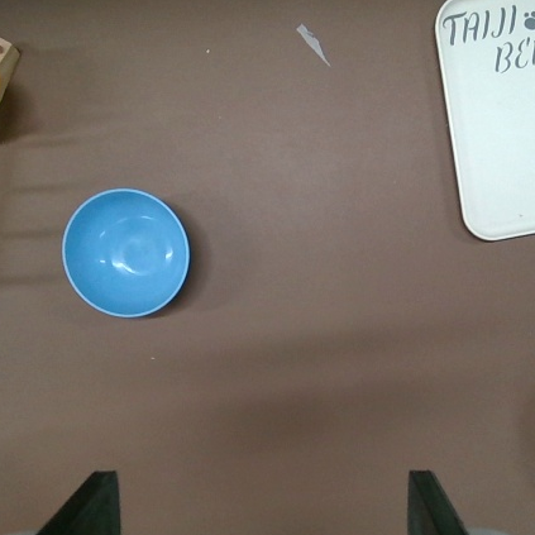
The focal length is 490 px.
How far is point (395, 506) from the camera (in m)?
0.578
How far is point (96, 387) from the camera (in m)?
0.579
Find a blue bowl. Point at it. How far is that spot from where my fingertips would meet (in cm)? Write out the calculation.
Where the fingertips would meet: pixel (265, 481), depth ≈ 16.4 cm
Blue bowl: pixel (124, 243), depth ≈ 55.0 cm
Forward = object depth - fingertip depth = 55.0 - 16.4 = 38.6 cm
Right of the fingertips ≈ -18.2 cm
Down from the fingertips ≈ -12.2 cm
Distance = √(forward² + right² + down²) = √(38.6² + (-18.2)² + (-12.2)²) = 44.4 cm
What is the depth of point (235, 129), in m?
0.546
